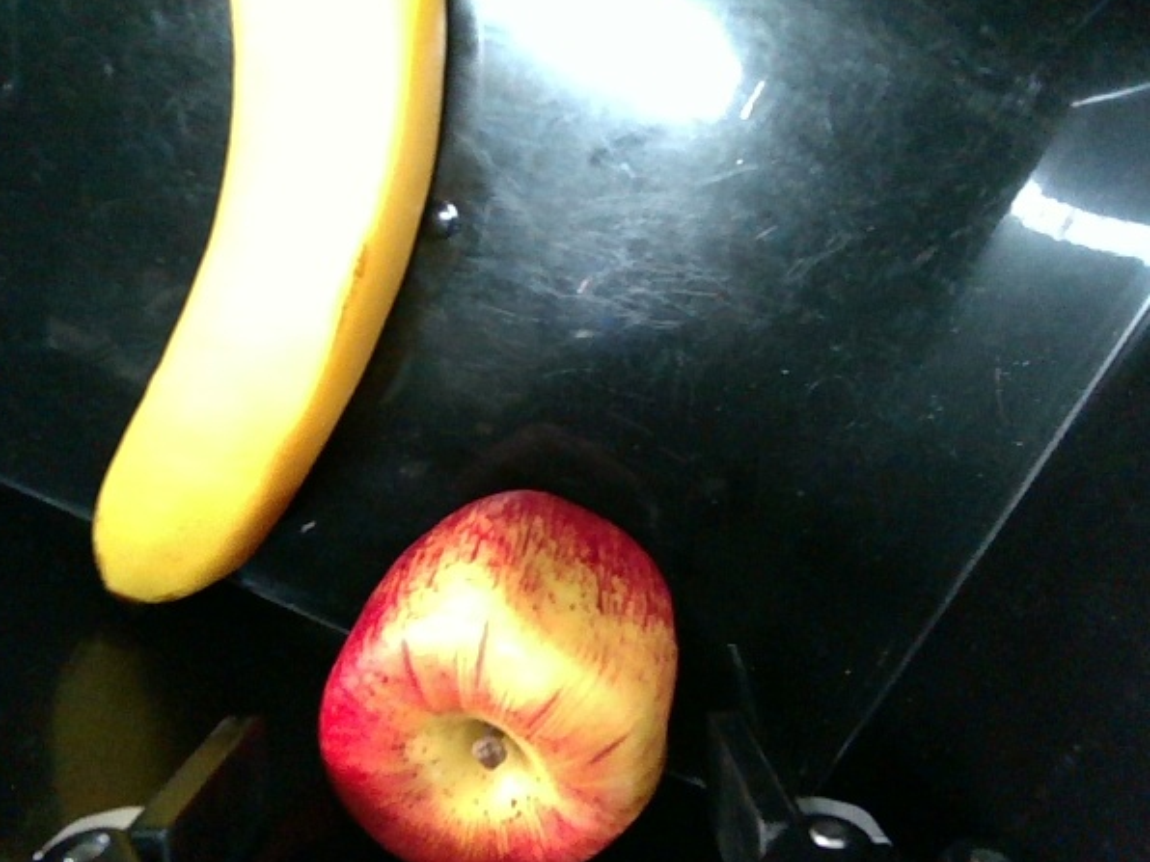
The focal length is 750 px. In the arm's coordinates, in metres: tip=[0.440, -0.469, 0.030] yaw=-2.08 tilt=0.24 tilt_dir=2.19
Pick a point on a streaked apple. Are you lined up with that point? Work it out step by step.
Streaked apple: pixel (494, 722)
Where the gripper would land: (491, 732)
Offset right in the picture ~ 0.006 m
Offset up in the picture ~ 0.023 m
Picture right, in the arm's axes = (cos(yaw), sin(yaw)) = (cos(-2.08), sin(-2.08)) = (-0.487, -0.873)
Picture up, in the arm's axes = (-sin(yaw), cos(yaw)) = (0.873, -0.487)
Move = offset right * picture right + offset up * picture up = 0.006 * (-0.487, -0.873) + 0.023 * (0.873, -0.487) = (0.017, -0.016) m
New position = tip + move = (0.440, -0.469) + (0.017, -0.016) = (0.457, -0.485) m
Distance to move = sqrt(0.017**2 + (-0.016)**2) = 0.023 m
Lined up (within 0.02 m)? 0.023 >= 0.02, so no
